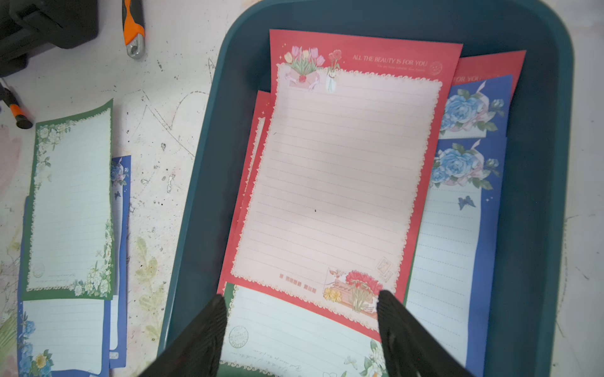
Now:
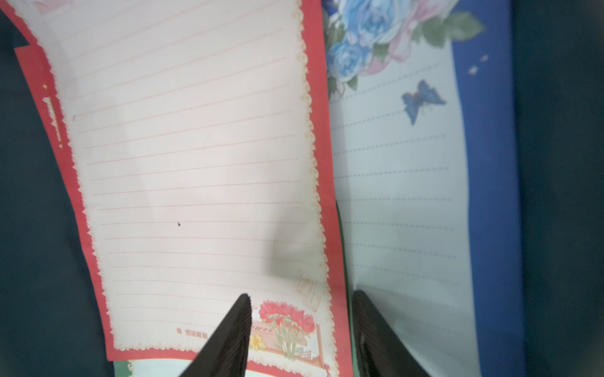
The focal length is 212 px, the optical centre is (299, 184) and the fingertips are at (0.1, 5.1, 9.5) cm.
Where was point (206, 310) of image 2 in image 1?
[308, 267]
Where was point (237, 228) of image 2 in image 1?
[353, 224]
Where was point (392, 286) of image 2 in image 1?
[432, 280]
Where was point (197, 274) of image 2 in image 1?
[313, 242]
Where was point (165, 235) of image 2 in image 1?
[302, 213]
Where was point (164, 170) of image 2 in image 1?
[319, 179]
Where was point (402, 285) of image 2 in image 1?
[437, 280]
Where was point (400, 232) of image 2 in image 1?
[442, 253]
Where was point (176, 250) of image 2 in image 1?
[305, 225]
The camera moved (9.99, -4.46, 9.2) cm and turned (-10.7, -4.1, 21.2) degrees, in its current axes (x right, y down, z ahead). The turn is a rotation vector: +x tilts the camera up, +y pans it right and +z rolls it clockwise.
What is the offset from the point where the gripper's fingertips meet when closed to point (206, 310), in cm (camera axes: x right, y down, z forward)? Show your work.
In image 1: (308, 267)
Lens distortion: small
Corrected for the turn = (308, 267) rotated by (10.7, 4.1, -21.2) degrees = (343, 214)
Disparity in x = 343 - 206 = 137 px
Pixels from centre = 343 - 299 = 44 px
Depth = (focal length · move right - pixels from centre · move ahead) / disparity = (212 · 9.99 - 44 · 9.2) / 137 = (2117.88 - 404.8) / 137 = 1713.08 / 137 = 12.5 cm
Right of the camera ≈ -5.5 cm
Down from the camera ≈ 6.9 cm
Offset = (right, down, depth) - fingertips = (-5.5, 6.9, 12.5) - (0.1, 5.1, 9.5) = (-5.6, 1.8, 3.0) cm
Is that point where the fingertips would close? no
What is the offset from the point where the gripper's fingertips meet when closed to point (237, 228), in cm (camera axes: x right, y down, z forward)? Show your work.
In image 1: (353, 224)
Lens distortion: small
Corrected for the turn = (353, 224) rotated by (10.7, 4.1, -21.2) degrees = (372, 160)
Disparity in x = 372 - 237 = 135 px
Pixels from centre = 372 - 299 = 73 px
Depth = (focal length · move right - pixels from centre · move ahead) / disparity = (212 · 9.99 - 73 · 9.2) / 135 = (2117.88 - 671.6) / 135 = 1446.28 / 135 = 10.7 cm
Right of the camera = (x - centre x) · depth / focal length = (237 - 299) · 10.7 / 212 = -3.1 cm
Down from the camera = (y - centre y) · depth / focal length = (228 - 184) · 10.7 / 212 = 2.2 cm
Offset = (right, down, depth) - fingertips = (-3.1, 2.2, 10.7) - (0.1, 5.1, 9.5) = (-3.2, -2.9, 1.2) cm
Is that point where the fingertips would close? no
